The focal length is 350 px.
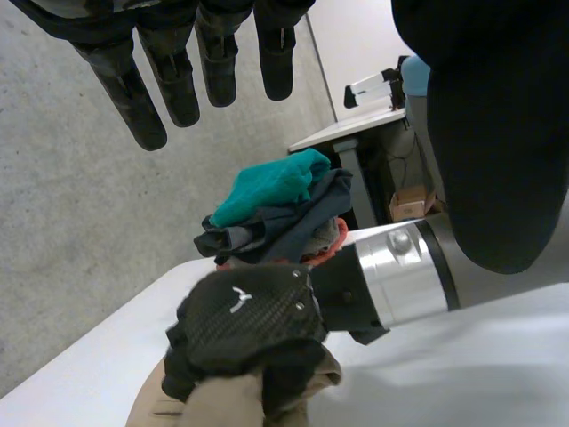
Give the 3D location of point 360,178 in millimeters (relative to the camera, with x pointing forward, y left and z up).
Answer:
(1734, -372, 189)

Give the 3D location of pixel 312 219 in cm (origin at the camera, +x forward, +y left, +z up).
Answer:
(55.9, -4.3, -0.4)

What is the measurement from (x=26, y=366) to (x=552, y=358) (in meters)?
0.75

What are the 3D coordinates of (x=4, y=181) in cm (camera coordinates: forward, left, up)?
(61.3, 49.8, 6.3)

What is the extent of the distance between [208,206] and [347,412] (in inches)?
34.99

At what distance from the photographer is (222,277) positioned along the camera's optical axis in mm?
267

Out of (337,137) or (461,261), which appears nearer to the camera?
(461,261)

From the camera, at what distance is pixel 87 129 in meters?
0.78

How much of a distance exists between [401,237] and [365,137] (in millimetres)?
1727

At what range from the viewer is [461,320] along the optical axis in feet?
1.23

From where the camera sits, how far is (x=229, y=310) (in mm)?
237

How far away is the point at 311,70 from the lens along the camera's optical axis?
7.758 feet

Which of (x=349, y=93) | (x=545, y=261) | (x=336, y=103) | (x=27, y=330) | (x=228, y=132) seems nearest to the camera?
(x=545, y=261)

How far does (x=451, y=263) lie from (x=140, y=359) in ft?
1.57

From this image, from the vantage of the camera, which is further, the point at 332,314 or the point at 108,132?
the point at 108,132

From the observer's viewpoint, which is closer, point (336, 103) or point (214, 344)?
point (214, 344)

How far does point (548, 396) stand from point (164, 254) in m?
0.83

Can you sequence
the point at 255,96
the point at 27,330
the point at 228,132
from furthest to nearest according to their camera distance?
the point at 255,96
the point at 228,132
the point at 27,330

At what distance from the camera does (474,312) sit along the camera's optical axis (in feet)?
1.25

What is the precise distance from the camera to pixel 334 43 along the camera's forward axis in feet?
7.92

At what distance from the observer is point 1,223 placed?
59.6cm

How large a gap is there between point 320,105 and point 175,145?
63.88 inches

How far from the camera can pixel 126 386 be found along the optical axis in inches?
17.97
